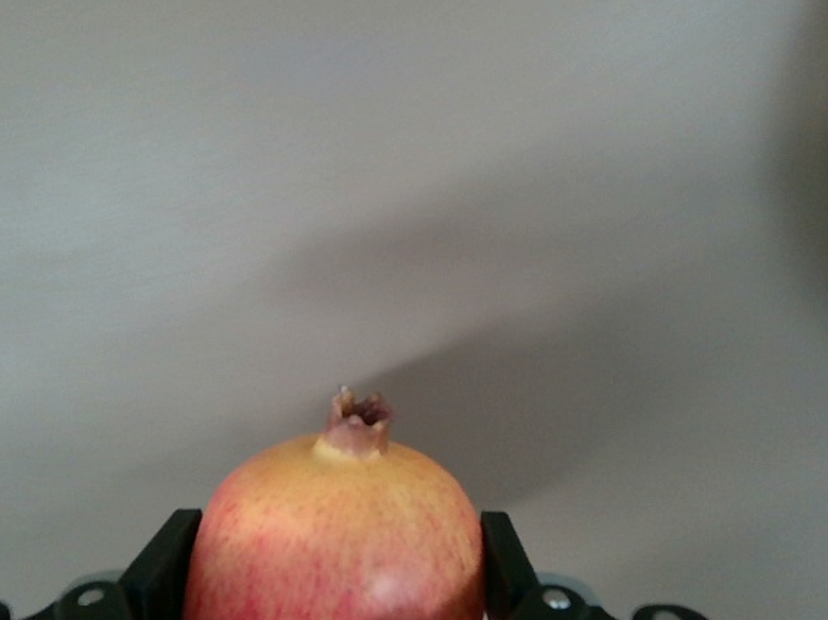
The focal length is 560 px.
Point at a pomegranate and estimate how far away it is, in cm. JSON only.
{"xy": [338, 549], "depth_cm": 11.0}
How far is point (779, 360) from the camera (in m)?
0.241
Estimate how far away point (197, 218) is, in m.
0.220
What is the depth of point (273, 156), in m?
0.217
